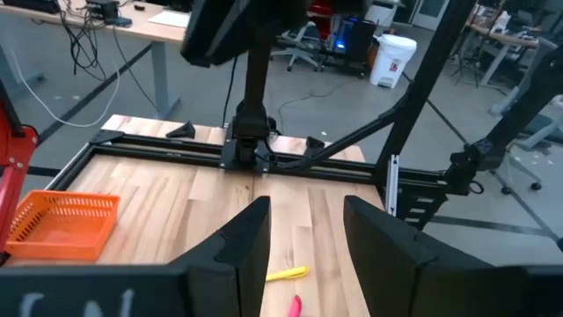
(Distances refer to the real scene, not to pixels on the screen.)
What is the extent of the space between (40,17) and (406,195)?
2.175m

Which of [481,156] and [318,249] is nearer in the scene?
[318,249]

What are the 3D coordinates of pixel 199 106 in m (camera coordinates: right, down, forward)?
(-0.811, -0.528, 2.729)

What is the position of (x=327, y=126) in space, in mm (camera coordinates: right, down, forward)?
(443, -352, 2887)

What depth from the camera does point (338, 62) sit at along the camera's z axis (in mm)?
4458

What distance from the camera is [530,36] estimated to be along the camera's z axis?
4.213m

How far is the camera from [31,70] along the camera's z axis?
8.506 ft

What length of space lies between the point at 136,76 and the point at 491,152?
3129mm

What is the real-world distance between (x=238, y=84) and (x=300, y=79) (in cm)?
91.3

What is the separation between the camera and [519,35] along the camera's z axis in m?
4.251

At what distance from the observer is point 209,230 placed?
1.908 ft

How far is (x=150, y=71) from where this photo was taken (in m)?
3.041

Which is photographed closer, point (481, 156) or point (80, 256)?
point (80, 256)

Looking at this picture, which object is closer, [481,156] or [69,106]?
[481,156]

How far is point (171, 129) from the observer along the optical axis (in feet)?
2.704

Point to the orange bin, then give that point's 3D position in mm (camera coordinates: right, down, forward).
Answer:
[62,225], at (-411, 120, 522)

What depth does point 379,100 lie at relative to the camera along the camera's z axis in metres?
3.680

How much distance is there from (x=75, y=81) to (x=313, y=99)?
7.924 ft
